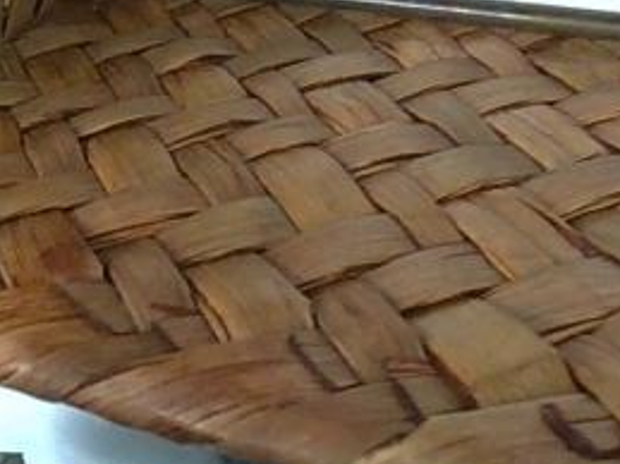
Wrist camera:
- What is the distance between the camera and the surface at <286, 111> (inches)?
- 4.0 inches
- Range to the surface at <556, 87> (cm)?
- 10.8 centimetres
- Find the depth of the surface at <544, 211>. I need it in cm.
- 8.6 centimetres
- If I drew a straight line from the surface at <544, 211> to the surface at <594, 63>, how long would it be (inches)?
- 1.3 inches
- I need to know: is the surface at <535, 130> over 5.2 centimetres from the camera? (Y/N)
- Y
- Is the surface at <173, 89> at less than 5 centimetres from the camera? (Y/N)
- N
